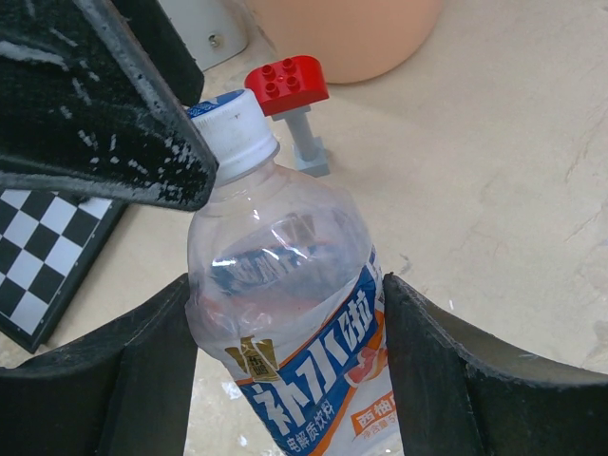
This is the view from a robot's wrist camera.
Q: What's the camera's distance to pixel (380, 37)?
A: 39.2 cm
Q: If I'm looking through this camera, how far away is pixel (120, 385)?
A: 7.5 cm
Q: 20 cm — is pixel (284, 70) closer than that to the camera?
A: no
Q: Tell me how far into the scene pixel (73, 182) sits, measured from the camera.
A: 7.8 cm
Q: What's the depth of pixel (546, 281) in this frame?
A: 38.0 cm
Q: Find the distance between pixel (408, 419) and the camera.
A: 11.0 cm
Q: What is the distance between pixel (546, 281) and pixel (408, 419), measured point to point?
A: 33.3 cm
